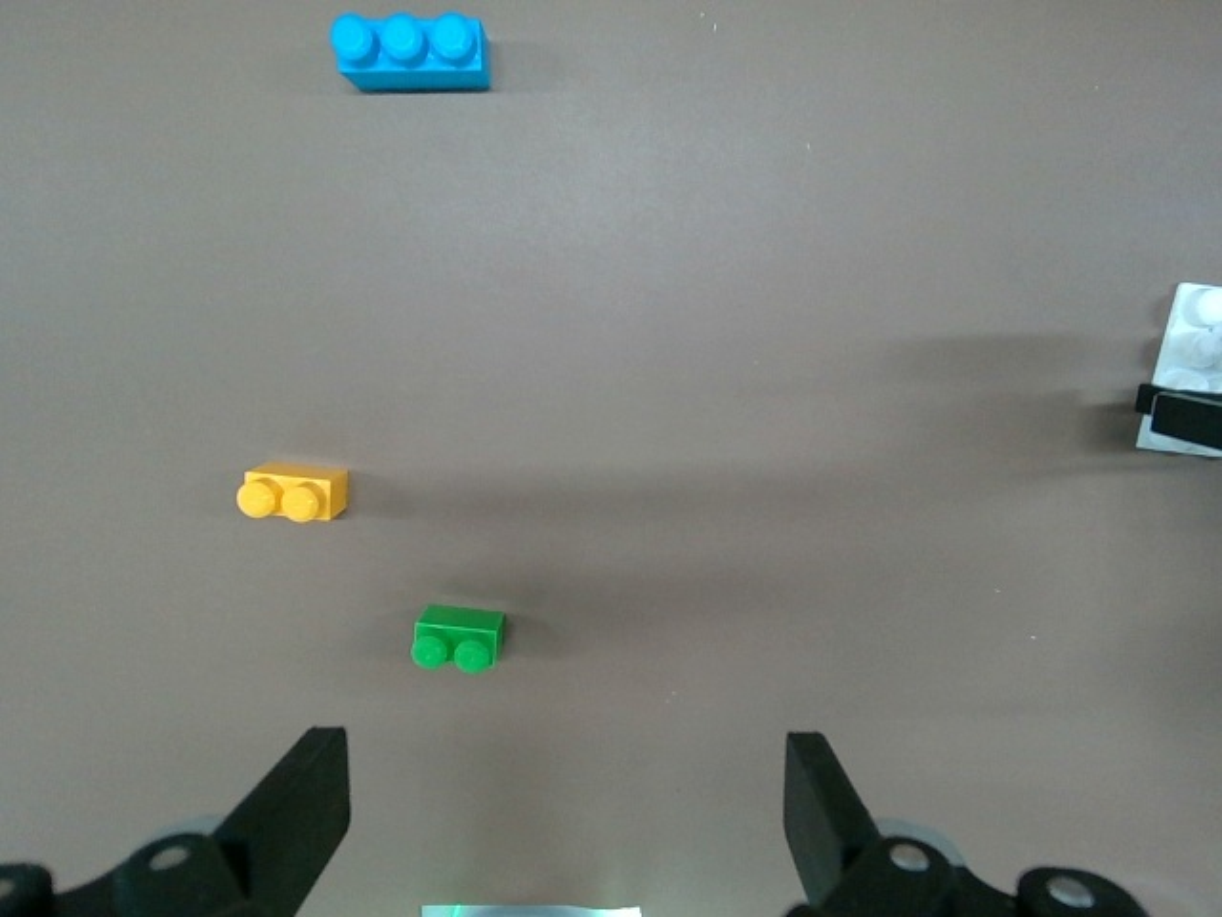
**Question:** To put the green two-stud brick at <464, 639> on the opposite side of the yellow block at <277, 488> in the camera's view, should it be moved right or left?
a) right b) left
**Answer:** b

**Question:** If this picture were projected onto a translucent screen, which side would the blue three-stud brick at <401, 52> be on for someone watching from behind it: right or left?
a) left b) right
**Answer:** b

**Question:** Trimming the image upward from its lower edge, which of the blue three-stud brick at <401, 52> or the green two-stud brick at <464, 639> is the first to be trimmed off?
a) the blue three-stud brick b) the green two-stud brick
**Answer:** b

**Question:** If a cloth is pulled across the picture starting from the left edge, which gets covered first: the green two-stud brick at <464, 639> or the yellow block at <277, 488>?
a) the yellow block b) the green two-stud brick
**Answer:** a

